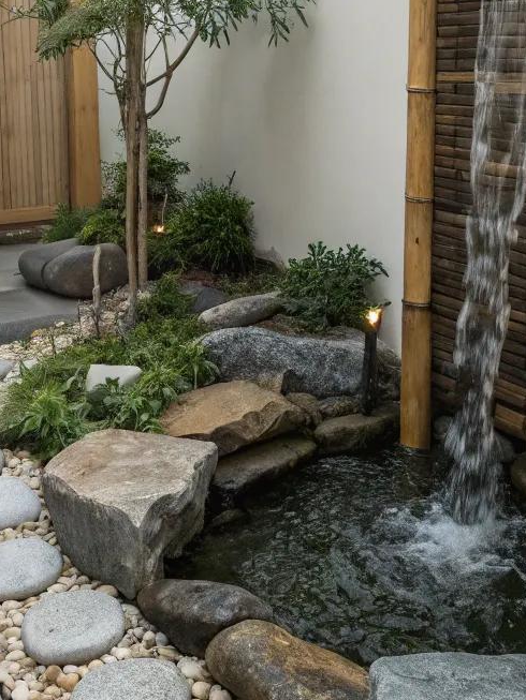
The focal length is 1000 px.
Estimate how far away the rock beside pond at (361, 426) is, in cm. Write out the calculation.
Opposite edges: (315, 442), (399, 423)
Physical size ≈ 35.4 cm
Size in pixels = √((399 − 315)² + (442 − 423)²) = 86 px
Distance = focal length × physical size ÷ size in pixels = 1000 × 35.4 ÷ 86 = 411.6 cm
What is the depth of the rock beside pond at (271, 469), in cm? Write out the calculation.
Opposite edges: (212, 486), (314, 440)
Physical size ≈ 42.0 cm
Size in pixels = √((314 − 212)² + (486 − 440)²) = 112 px
Distance = focal length × physical size ÷ size in pixels = 1000 × 42.0 ÷ 112 = 375.0 cm
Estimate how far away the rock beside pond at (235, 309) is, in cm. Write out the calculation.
Opposite edges: (198, 321), (282, 304)
Physical size ≈ 40.3 cm
Size in pixels = √((282 − 198)² + (321 − 304)²) = 86 px
Distance = focal length × physical size ÷ size in pixels = 1000 × 40.3 ÷ 86 = 468.6 cm
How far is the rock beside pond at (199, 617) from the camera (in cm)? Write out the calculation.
Opposite edges: (141, 613), (274, 613)
Physical size ≈ 35.8 cm
Size in pixels = 274 − 141 = 133 px
Distance = focal length × physical size ÷ size in pixels = 1000 × 35.8 ÷ 133 = 269.2 cm
